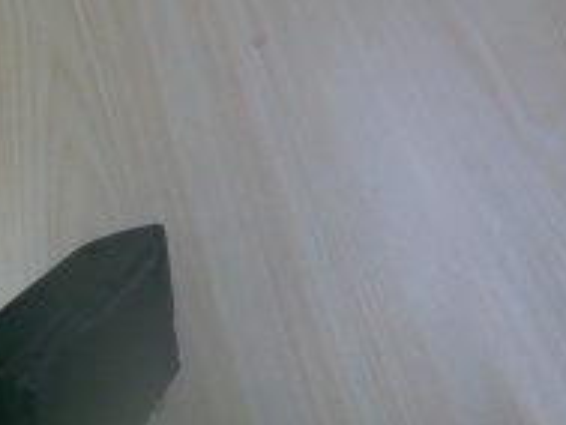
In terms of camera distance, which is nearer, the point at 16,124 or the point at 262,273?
the point at 262,273

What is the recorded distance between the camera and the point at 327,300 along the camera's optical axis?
210mm

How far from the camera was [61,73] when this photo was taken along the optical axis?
276 mm

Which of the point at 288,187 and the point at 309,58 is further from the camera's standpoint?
the point at 309,58

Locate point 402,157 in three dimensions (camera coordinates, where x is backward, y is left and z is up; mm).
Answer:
(-225, -43, 20)

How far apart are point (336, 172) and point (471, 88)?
0.193 ft

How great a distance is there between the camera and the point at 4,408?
0.066 meters

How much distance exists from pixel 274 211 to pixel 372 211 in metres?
0.034

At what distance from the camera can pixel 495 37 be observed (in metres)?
0.238

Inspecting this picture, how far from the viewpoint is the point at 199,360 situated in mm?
212

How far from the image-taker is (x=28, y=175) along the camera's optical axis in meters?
0.257

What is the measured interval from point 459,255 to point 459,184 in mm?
26

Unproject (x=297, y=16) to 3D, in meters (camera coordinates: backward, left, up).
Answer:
(-0.263, -0.007, 0.078)

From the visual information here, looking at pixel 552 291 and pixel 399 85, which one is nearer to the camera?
pixel 552 291

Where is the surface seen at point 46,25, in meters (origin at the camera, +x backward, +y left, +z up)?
(-0.289, 0.096, 0.078)

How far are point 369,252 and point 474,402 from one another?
0.058 meters

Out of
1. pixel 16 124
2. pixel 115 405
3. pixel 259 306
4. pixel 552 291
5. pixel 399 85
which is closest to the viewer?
pixel 115 405

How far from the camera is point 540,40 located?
0.233m

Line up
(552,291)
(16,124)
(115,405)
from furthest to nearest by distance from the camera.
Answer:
(16,124) → (552,291) → (115,405)

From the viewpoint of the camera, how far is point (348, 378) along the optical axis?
198 mm

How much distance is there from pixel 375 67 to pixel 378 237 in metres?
0.070

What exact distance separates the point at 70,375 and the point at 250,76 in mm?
196

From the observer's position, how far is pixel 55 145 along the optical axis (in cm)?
26.0
